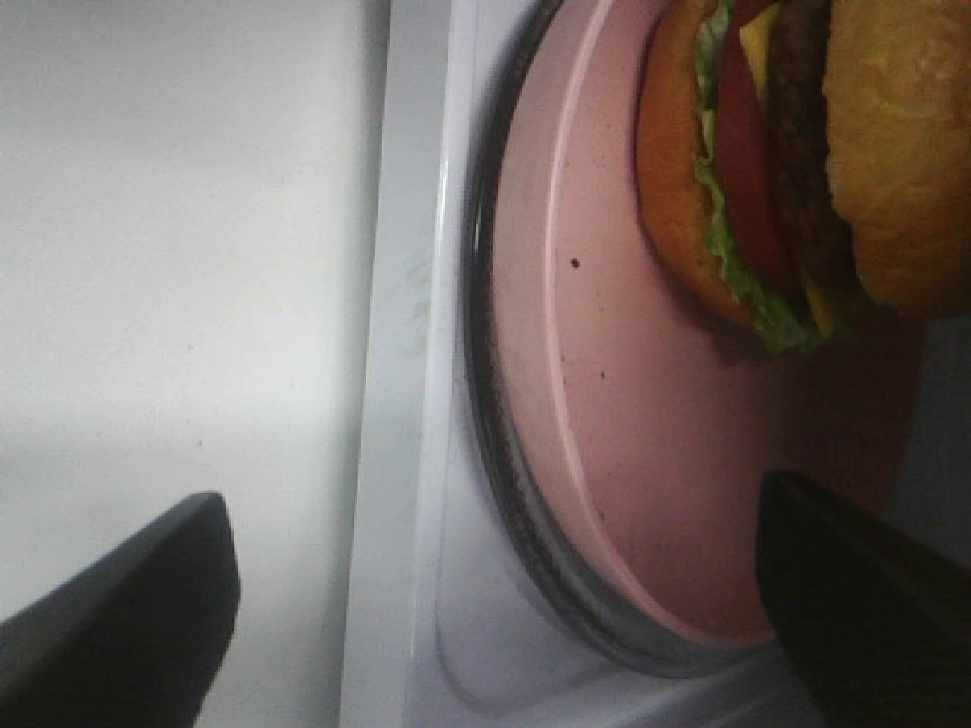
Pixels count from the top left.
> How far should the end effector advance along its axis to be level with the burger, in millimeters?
82
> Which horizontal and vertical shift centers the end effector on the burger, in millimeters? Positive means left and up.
(-76, +55)
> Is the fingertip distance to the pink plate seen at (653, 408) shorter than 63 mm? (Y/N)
N
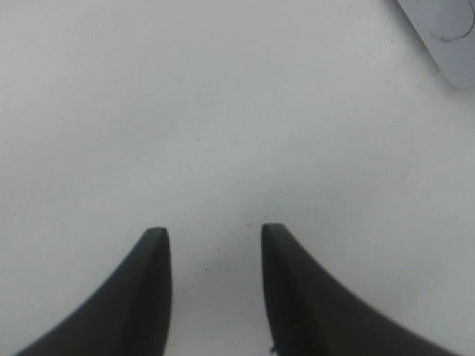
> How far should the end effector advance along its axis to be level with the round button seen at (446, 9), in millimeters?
146
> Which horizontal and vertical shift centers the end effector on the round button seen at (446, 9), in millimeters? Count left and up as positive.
(-123, +46)
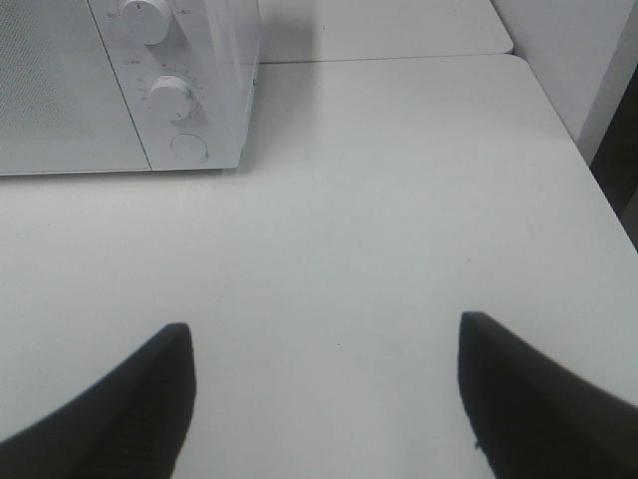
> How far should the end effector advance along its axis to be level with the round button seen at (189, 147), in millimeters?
388
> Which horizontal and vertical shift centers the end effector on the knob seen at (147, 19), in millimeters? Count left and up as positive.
(+125, +79)
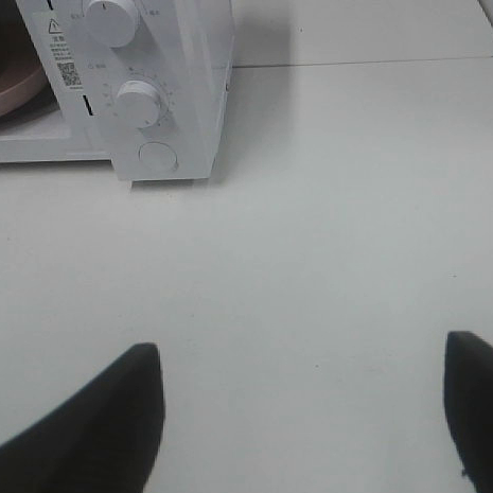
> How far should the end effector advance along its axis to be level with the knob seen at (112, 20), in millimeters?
313
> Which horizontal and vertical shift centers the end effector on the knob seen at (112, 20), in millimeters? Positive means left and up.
(+124, +79)
